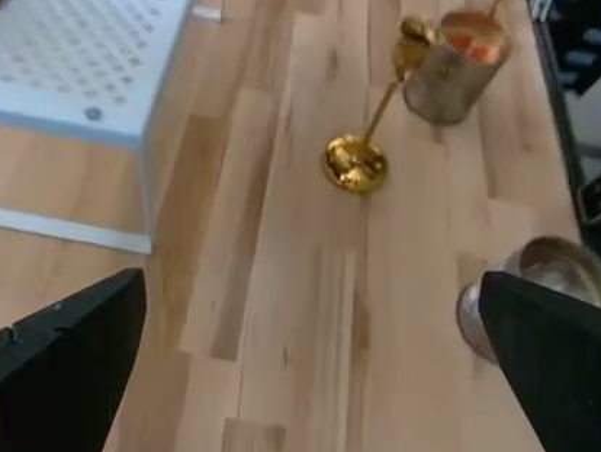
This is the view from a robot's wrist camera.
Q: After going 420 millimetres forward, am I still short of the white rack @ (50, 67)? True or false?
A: False
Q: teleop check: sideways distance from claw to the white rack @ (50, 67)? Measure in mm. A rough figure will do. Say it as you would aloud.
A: One hundred forty millimetres left
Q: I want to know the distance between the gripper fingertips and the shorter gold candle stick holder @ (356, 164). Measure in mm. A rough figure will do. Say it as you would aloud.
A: Three hundred sixty-two millimetres
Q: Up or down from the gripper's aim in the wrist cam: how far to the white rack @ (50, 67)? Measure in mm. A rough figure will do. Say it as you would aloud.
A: Forty-four millimetres up
